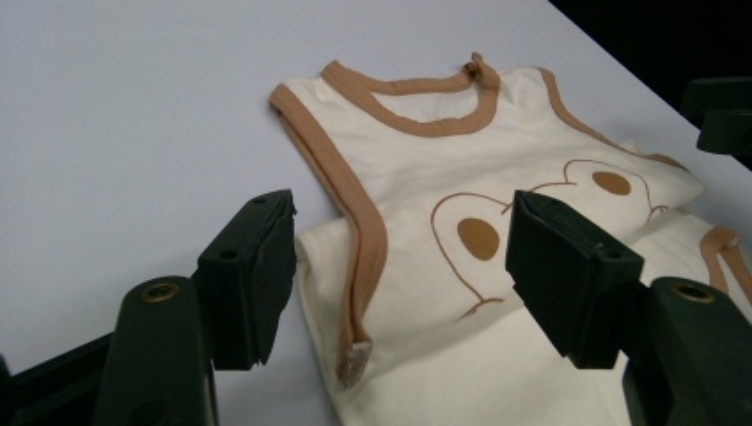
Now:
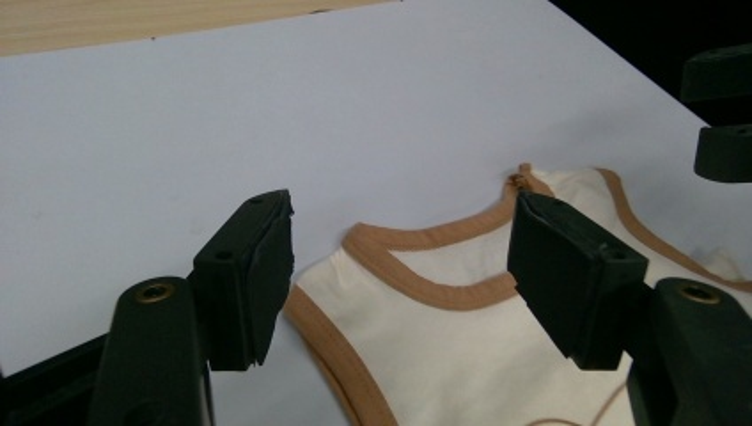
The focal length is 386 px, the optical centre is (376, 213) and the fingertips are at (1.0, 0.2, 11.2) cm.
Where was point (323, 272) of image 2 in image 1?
[305, 83]
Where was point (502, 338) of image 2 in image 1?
[447, 157]
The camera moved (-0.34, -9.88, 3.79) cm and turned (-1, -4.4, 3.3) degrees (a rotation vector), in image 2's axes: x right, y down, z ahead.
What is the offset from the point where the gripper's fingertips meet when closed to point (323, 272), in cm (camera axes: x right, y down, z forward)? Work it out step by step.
In image 1: (305, 83)
Lens distortion: small
Corrected for the turn = (305, 83) rotated by (1, 4.4, -3.3) degrees = (327, 80)
Parallax in y = 80 - 272 = -192 px
Pixels from centre = 80 - 213 = -133 px
Depth = (focal length * move down - pixels from centre * move ahead) / parallax = (386 * (-9.88) - (-133) * 3.79) / (-192) = (-3813.68 - (-504.07)) / (-192) = -3309.61 / (-192) = 17.2 cm
Right of the camera = (x - centre x) * depth / focal length = (323 - 376) * 17.2 / 386 = -2.4 cm
Down from the camera = (y - centre y) * depth / focal length = (272 - 213) * 17.2 / 386 = 2.6 cm
From the fingertips = (right, down, depth) - fingertips = (-2.4, 2.6, 17.2) - (1.0, 0.2, 11.2) = (-3.4, 2.4, 6.0) cm
Between the fingers? no
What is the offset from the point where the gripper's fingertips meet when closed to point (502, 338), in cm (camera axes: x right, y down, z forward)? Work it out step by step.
In image 1: (447, 157)
Lens distortion: small
Corrected for the turn = (447, 157) rotated by (1, 4.4, -3.3) degrees = (475, 144)
Parallax in y = 144 - 338 = -194 px
Pixels from centre = 144 - 213 = -69 px
Depth = (focal length * move down - pixels from centre * move ahead) / parallax = (386 * (-9.88) - (-69) * 3.79) / (-194) = (-3813.68 - (-261.51)) / (-194) = -3552.17 / (-194) = 18.3 cm
Right of the camera = (x - centre x) * depth / focal length = (502 - 376) * 18.3 / 386 = 6.0 cm
Down from the camera = (y - centre y) * depth / focal length = (338 - 213) * 18.3 / 386 = 5.9 cm
From the fingertips = (right, down, depth) - fingertips = (6.0, 5.9, 18.3) - (1.0, 0.2, 11.2) = (5.0, 5.7, 7.1) cm
Between the fingers? no
